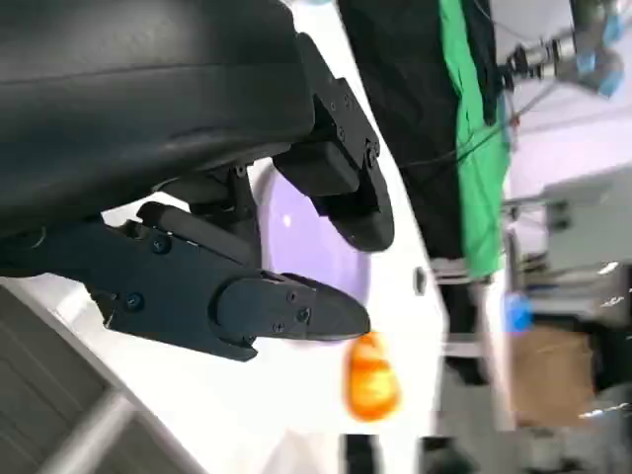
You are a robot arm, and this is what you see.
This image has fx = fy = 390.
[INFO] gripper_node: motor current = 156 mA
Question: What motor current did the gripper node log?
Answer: 156 mA

Question: Estimate how far from the lens the point at column 558, row 359 is. Use a full sentence.
Answer: Seen from the camera, the point at column 558, row 359 lies at a depth of 1308 millimeters.

Question: What distance is the lavender plate seen at column 296, row 232 from the camera at? Use a full sentence.
Answer: The lavender plate seen at column 296, row 232 is at a depth of 378 millimeters.

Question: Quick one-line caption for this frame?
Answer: Wrist-camera view of a black gripper above a white table holding a light purple plate and an orange item, with a blurry lab-like room behind.

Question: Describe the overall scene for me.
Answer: A black two-finger gripper reaches over a white table with a round lavender plate and a shiny orange object on it. Black and bright green fabric is visible past the table, with a robot arm at the upper right. The background is a blurry, cluttered room that includes a brown box-like shape.

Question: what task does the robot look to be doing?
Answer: Probably tabletop pick-and-place

